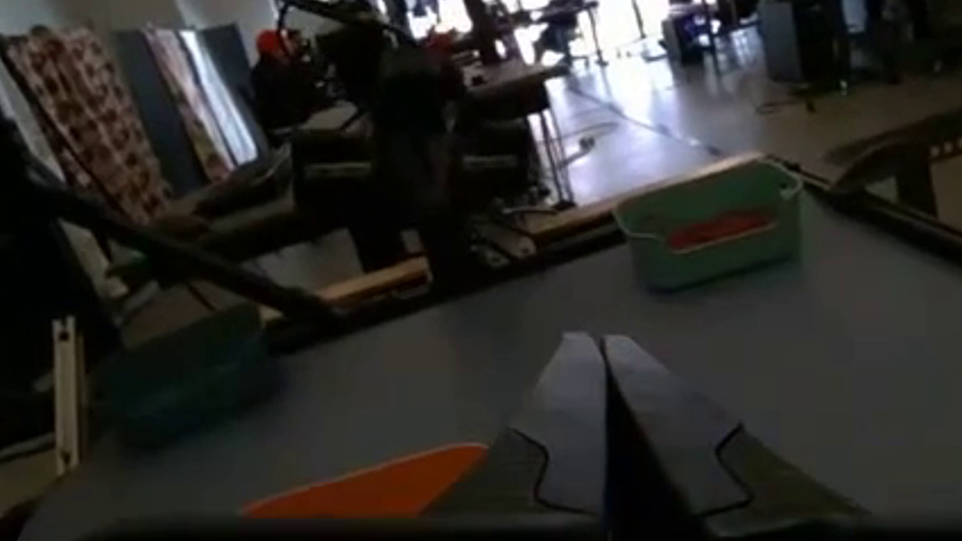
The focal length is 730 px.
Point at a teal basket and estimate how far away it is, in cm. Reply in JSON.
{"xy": [711, 227], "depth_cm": 68.3}
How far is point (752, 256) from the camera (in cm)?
62.2
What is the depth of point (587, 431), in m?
0.074
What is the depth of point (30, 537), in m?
0.539
